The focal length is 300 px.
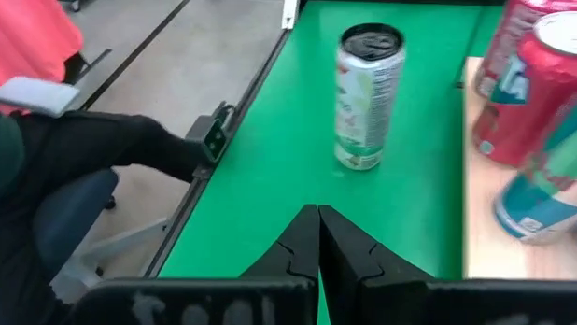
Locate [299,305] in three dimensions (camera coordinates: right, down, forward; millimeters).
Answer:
(1, 16, 34)

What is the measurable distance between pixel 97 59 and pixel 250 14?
3.819ft

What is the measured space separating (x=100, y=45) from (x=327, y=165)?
103.54 inches

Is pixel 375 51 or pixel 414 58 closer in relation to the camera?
pixel 375 51

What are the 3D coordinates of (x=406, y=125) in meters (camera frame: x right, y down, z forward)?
(0.156, -0.049, 0.400)

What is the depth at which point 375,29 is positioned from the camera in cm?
26.3

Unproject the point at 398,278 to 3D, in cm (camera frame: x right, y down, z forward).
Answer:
(2.1, 2.2, 5.8)

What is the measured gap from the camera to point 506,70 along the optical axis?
0.24 meters

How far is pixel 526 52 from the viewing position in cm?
22.4

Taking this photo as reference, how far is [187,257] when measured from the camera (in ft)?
1.07

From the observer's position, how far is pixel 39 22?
5.598 ft

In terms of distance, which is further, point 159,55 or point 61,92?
point 159,55

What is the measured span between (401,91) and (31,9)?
211.2 centimetres

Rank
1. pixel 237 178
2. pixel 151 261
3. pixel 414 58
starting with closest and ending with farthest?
pixel 151 261 → pixel 237 178 → pixel 414 58

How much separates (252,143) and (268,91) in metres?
0.10

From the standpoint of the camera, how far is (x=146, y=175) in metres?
1.41

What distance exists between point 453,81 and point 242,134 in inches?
12.35

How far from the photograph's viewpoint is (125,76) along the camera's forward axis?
2041 mm

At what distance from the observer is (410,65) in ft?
1.54

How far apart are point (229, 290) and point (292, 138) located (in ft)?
1.25

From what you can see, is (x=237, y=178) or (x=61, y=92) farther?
(x=61, y=92)

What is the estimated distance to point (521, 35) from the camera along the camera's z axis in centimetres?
27.3

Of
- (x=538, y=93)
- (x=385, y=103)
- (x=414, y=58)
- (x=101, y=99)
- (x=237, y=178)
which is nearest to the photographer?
(x=538, y=93)
